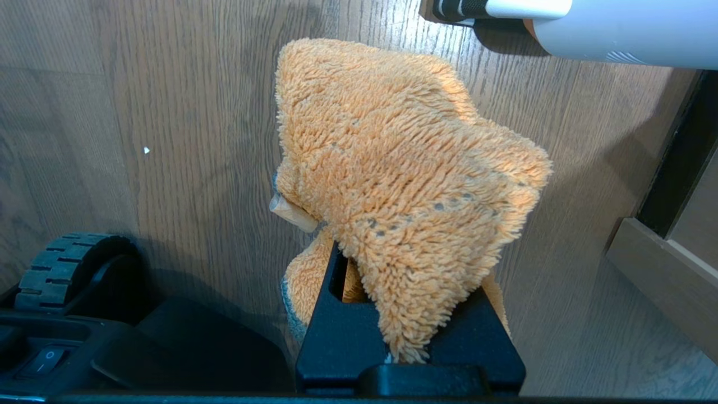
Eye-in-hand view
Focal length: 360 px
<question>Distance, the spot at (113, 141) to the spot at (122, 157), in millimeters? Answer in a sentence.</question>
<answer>The 3D distance between the spot at (113, 141) and the spot at (122, 157) comes to 21 millimeters.</answer>
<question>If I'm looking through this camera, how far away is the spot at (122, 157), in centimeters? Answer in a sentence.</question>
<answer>The range from the camera to the spot at (122, 157) is 43.5 centimeters.</answer>
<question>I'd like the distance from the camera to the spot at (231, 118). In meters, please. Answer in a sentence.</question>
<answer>The spot at (231, 118) is at a depth of 0.406 meters.</answer>
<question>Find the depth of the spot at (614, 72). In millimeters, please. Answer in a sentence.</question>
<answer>In camera coordinates, the spot at (614, 72) has a depth of 362 millimeters.</answer>
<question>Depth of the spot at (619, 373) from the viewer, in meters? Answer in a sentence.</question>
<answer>The camera sees the spot at (619, 373) at a depth of 0.535 meters.</answer>
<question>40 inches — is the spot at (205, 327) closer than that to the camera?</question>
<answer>yes</answer>
